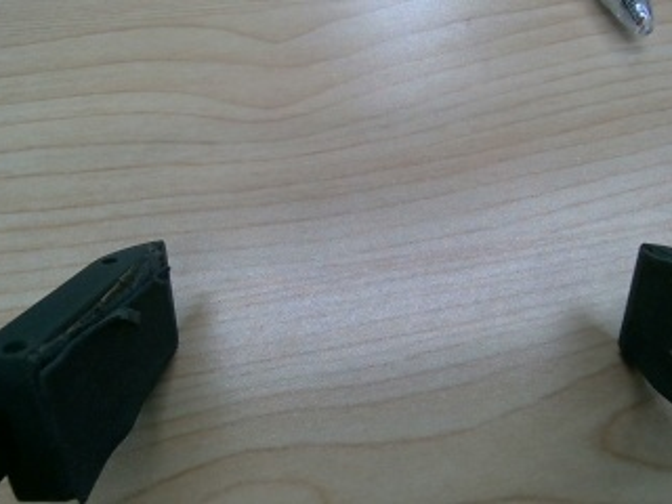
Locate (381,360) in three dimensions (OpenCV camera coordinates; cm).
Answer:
(0.9, 2.3, 9.5)

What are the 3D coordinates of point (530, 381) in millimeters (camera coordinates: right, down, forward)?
(40, 26, 92)

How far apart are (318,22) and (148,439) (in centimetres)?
11.9

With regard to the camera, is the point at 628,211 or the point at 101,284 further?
the point at 628,211

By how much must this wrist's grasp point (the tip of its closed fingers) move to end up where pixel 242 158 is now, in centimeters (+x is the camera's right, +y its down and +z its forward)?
(-3.7, -2.6, 0.5)

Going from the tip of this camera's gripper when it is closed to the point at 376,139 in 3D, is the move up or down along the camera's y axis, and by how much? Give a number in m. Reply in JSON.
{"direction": "up", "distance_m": 0.031}

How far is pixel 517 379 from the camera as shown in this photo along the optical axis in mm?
92

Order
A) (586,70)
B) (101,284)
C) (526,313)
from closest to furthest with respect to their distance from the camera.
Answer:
(101,284) < (526,313) < (586,70)

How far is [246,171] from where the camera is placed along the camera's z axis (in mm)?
115

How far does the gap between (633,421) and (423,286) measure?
49 mm

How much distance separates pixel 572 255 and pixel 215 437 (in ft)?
0.28

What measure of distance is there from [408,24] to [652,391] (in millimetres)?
114

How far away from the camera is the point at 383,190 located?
111mm

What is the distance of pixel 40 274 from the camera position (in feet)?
0.35

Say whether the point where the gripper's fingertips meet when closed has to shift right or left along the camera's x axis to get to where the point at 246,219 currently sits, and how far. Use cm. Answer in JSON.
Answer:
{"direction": "left", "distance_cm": 3.5}

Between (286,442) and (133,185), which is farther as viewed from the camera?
(133,185)

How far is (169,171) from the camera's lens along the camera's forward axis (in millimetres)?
116

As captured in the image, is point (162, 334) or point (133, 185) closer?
point (162, 334)

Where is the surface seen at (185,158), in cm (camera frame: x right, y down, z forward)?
(-3.8, -2.4, 11.7)

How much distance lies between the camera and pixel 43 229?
11.1 centimetres

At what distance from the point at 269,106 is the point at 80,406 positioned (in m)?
0.09

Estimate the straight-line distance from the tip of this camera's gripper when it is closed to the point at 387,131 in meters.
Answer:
0.03

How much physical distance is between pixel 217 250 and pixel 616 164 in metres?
0.10

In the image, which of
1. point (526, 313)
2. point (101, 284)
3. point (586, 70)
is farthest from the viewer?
point (586, 70)

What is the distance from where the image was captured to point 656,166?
4.36 inches

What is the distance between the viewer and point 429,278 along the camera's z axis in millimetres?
102

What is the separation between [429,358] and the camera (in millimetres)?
94
